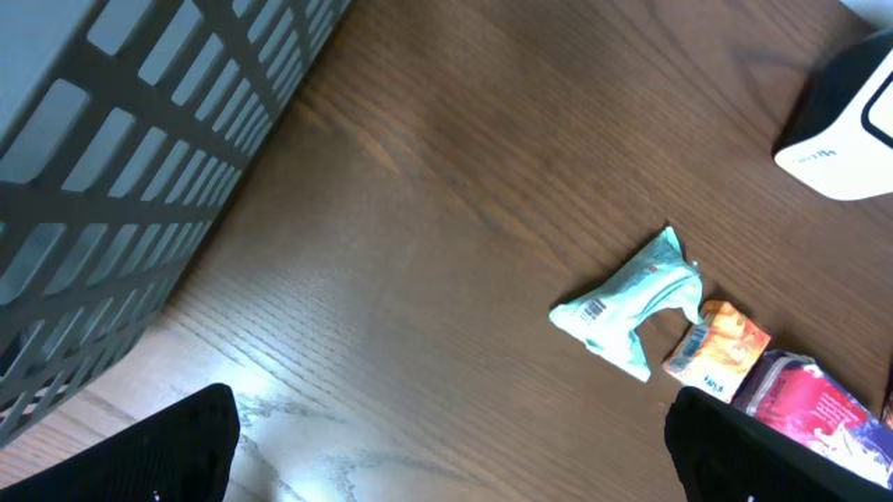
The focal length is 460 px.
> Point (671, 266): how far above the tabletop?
It's 4.8 centimeters up.
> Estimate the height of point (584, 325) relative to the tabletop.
Its height is 2.9 centimeters.
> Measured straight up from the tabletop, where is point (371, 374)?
It's 0.0 centimeters up.
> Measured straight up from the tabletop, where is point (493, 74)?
It's 0.0 centimeters up.
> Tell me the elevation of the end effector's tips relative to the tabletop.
The drop is 25.7 centimeters.
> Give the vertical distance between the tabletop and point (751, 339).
Its height is 3.1 centimeters.
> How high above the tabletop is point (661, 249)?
It's 2.0 centimeters up.
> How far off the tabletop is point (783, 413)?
It's 5.3 centimeters up.
